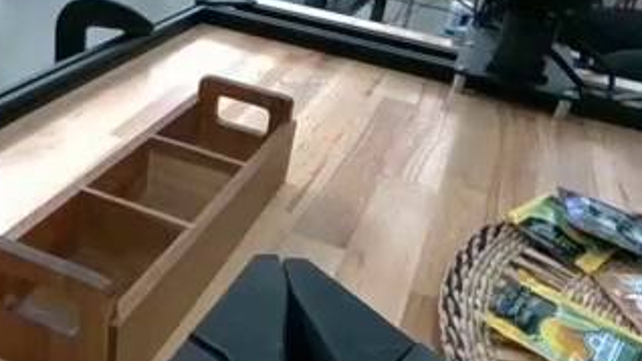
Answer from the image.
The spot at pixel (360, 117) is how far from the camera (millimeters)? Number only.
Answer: 578
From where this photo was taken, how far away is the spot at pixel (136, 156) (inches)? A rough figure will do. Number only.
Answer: 15
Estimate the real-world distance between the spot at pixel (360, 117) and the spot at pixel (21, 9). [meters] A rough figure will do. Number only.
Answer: 3.09
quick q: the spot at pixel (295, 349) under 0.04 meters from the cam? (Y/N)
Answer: N
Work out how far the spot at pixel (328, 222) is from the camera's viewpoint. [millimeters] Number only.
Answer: 423
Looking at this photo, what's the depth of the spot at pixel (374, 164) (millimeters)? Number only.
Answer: 505
